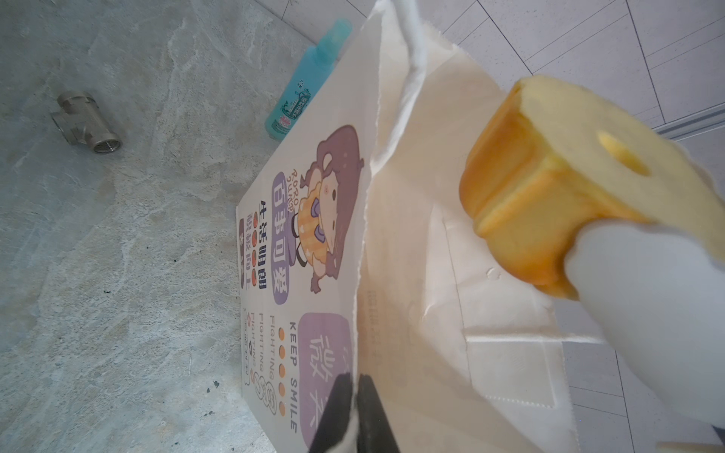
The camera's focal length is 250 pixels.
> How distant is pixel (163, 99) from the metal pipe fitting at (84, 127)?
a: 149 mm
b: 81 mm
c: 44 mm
b
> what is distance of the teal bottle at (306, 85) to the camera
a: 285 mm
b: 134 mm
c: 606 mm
a
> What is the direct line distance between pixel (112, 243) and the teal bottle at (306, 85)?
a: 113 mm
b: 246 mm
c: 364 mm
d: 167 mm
b
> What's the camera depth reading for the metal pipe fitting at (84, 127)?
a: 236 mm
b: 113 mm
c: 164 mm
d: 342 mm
a
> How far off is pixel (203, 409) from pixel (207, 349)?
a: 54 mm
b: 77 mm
a
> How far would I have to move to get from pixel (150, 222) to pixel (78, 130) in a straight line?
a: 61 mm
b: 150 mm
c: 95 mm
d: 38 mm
c
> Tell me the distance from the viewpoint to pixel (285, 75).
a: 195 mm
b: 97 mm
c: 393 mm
c
